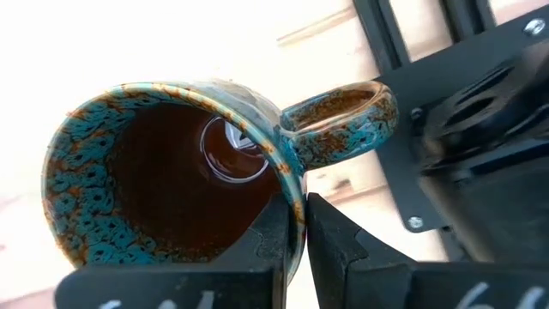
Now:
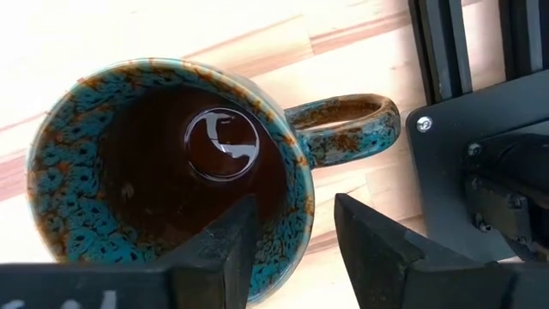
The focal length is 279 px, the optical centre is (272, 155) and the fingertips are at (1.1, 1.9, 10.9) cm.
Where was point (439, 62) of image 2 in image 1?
[376, 43]
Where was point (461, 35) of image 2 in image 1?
[391, 19]
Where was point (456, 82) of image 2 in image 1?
[394, 57]
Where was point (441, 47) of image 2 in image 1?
[376, 31]
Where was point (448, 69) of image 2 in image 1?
[385, 48]
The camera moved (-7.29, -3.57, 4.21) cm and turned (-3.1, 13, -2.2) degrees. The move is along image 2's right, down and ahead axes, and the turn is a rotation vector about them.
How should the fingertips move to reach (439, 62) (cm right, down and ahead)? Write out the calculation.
Match in image 1: (376, 43)
Lens distortion: small
Corrected for the turn = (376, 43) rotated by (3.1, -13, 2.2) degrees = (314, 35)
Parallax in x = 314 - 439 = -125 px
Pixels from centre = 314 - 272 = 42 px
Depth = (focal length · move right - pixels from centre · move ahead) / parallax = (279 · (-7.29) - 42 · 4.21) / (-125) = (-2033.91 - 176.82) / (-125) = -2210.73 / (-125) = 17.7 cm
Right of the camera = (x - centre x) · depth / focal length = (439 - 272) · 17.7 / 279 = 10.6 cm
Down from the camera = (y - centre y) · depth / focal length = (62 - 155) · 17.7 / 279 = -5.9 cm
Offset = (right, down, depth) - fingertips = (10.6, -5.9, 17.7) - (1.1, 1.9, 10.9) = (9.5, -7.8, 6.8) cm
Between the fingers? no
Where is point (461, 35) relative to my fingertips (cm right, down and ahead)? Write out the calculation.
Match in image 1: (391, 19)
Lens distortion: small
Corrected for the turn = (391, 19) rotated by (3.1, -13, 2.2) degrees = (329, 13)
Parallax in x = 329 - 461 = -132 px
Pixels from centre = 329 - 272 = 57 px
Depth = (focal length · move right - pixels from centre · move ahead) / parallax = (279 · (-7.29) - 57 · 4.21) / (-132) = (-2033.91 - 239.97) / (-132) = -2273.88 / (-132) = 17.2 cm
Right of the camera ≈ 11.9 cm
Down from the camera ≈ -7.5 cm
Offset = (right, down, depth) - fingertips = (11.9, -7.5, 17.2) - (1.1, 1.9, 10.9) = (10.8, -9.4, 6.3) cm
Between the fingers? no
